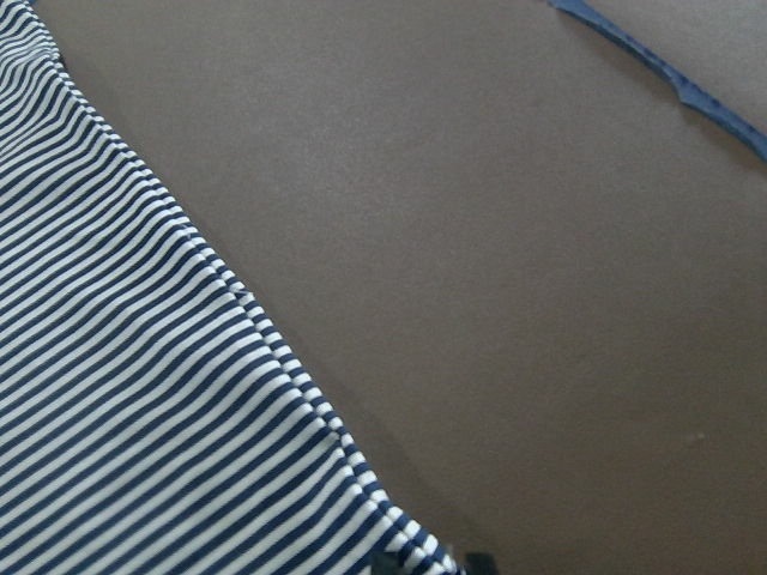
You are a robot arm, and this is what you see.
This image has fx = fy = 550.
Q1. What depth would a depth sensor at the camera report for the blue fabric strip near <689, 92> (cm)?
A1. 20.6

